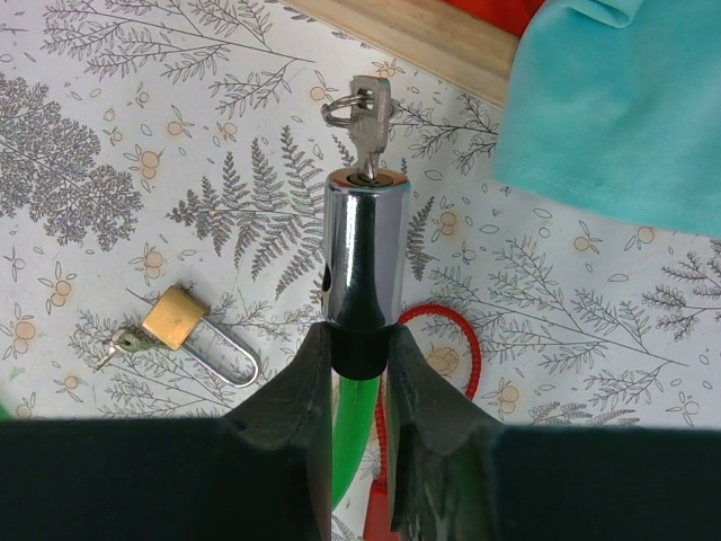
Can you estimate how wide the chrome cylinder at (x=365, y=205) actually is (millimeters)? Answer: 22 mm
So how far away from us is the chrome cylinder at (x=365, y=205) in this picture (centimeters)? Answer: 13 cm
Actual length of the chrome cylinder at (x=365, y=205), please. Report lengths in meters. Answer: 0.04 m
